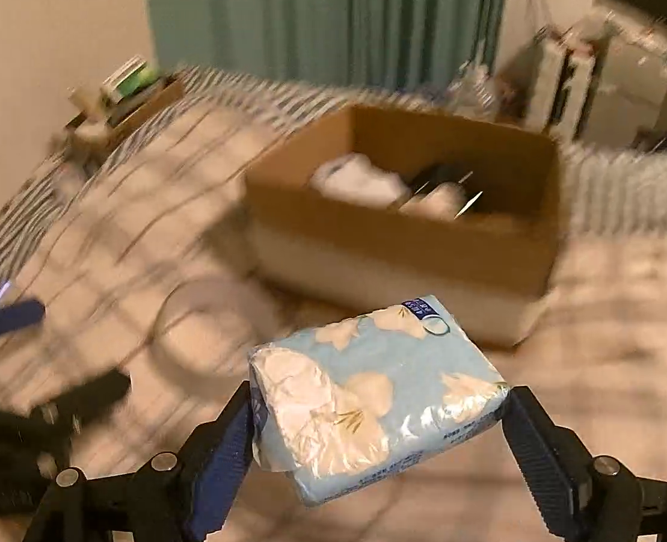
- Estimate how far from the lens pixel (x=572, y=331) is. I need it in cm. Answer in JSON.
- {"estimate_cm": 22.2}
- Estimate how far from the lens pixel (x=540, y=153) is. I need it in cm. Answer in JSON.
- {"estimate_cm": 30.3}
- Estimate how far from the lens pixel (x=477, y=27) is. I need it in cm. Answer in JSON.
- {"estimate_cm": 176.0}
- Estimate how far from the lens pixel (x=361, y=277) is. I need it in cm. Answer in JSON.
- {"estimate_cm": 25.5}
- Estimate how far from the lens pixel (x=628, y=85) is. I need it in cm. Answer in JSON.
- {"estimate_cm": 124.3}
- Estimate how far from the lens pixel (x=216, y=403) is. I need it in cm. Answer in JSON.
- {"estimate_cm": 21.8}
